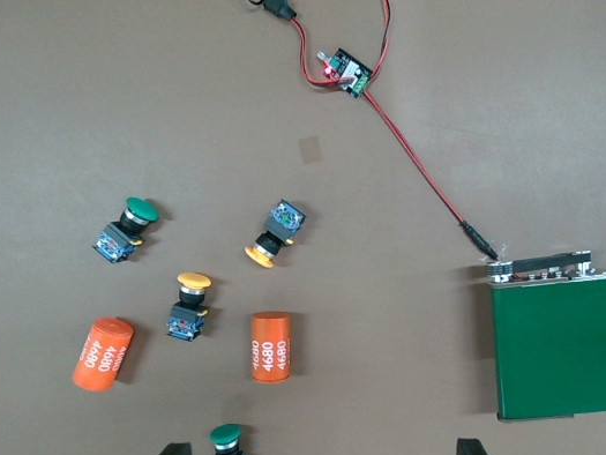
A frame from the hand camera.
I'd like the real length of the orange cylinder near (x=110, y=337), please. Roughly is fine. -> Looks like 89 mm.
